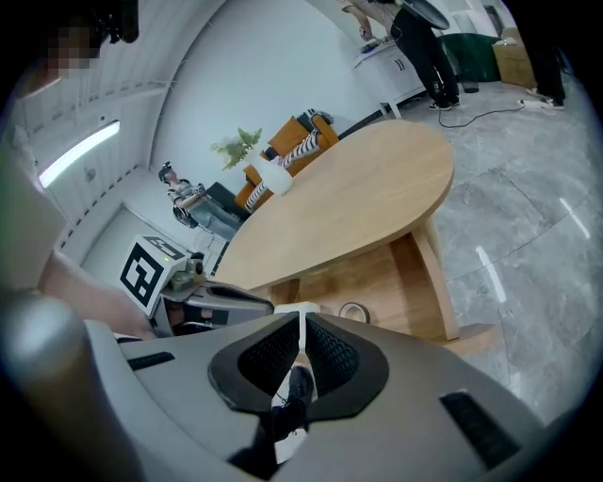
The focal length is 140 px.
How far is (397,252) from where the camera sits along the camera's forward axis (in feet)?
0.772

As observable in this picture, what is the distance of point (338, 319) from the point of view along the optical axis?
89 mm

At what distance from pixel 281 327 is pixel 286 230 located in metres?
0.288

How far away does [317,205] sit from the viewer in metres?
0.316

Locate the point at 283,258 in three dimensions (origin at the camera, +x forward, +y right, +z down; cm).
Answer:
(30.2, -4.2, 3.3)

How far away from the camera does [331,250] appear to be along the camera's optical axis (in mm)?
214

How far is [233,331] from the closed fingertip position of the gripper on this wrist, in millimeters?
50

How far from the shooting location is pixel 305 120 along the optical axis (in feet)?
5.060

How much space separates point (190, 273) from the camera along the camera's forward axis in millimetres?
157

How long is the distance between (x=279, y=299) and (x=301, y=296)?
0.059 meters

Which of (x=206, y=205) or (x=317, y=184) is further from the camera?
(x=206, y=205)

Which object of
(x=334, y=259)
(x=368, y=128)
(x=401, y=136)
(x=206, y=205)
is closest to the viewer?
(x=334, y=259)

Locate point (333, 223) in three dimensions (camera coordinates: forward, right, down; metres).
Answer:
(0.246, 0.053, -0.034)

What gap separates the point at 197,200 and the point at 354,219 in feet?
5.992

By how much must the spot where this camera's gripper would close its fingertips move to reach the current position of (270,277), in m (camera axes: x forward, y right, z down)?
(0.189, -0.061, 0.020)

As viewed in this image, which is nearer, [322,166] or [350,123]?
[322,166]

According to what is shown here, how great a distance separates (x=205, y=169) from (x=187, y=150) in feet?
1.641

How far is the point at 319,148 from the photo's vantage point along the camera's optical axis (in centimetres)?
135.3

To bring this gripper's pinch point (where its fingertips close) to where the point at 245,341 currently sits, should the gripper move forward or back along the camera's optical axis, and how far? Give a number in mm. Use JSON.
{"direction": "back", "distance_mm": 47}

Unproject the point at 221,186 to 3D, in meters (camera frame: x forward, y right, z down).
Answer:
(2.397, -1.543, -1.072)

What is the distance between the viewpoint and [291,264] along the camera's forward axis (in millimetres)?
267

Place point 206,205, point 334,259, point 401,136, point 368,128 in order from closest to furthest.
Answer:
point 334,259, point 401,136, point 368,128, point 206,205

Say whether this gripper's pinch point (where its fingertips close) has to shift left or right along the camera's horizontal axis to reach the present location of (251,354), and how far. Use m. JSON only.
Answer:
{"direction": "left", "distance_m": 0.018}

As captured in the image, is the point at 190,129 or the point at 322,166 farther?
the point at 190,129

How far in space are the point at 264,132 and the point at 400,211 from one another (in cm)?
234.3

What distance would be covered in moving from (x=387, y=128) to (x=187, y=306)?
0.541m

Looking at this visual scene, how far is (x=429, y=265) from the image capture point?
6.17 inches
